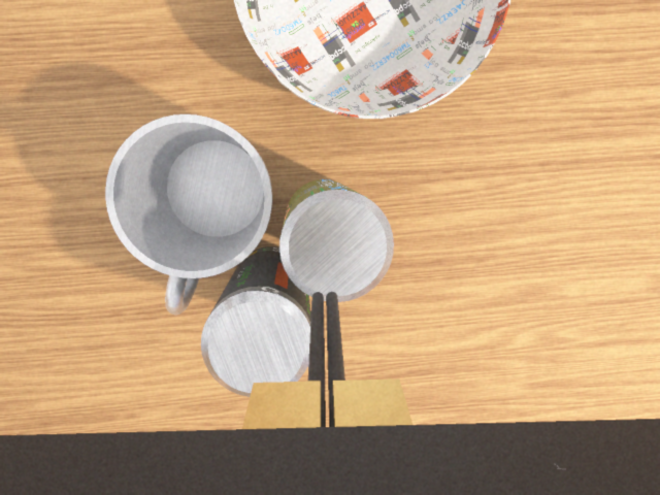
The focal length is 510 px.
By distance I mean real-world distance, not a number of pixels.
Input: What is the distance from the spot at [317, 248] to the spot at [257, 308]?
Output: 3.9 cm
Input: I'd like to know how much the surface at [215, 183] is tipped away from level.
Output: 0 degrees
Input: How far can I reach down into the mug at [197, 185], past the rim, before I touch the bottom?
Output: 8.6 cm
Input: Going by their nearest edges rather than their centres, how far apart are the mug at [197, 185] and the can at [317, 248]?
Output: 0.8 cm
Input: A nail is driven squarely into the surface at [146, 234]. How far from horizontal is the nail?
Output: 3 degrees
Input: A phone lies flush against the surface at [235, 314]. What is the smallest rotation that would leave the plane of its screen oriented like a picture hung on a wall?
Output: 89 degrees
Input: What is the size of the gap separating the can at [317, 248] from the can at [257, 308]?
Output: 0.7 cm
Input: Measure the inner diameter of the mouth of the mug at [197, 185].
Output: 7.7 cm
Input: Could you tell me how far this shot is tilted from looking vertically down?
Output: 10 degrees
